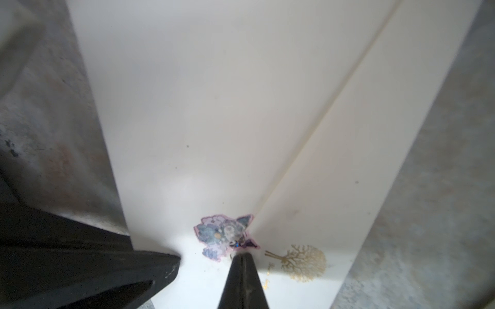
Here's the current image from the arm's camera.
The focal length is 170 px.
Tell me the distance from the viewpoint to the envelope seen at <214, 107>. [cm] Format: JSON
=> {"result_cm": 7.0}
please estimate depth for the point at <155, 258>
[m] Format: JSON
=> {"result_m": 0.095}
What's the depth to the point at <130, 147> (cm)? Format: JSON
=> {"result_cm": 8.8}
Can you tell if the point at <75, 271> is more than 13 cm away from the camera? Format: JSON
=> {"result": false}
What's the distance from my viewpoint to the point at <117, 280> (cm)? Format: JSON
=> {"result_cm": 7.6}
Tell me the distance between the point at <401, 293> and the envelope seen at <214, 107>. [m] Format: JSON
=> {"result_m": 0.117}
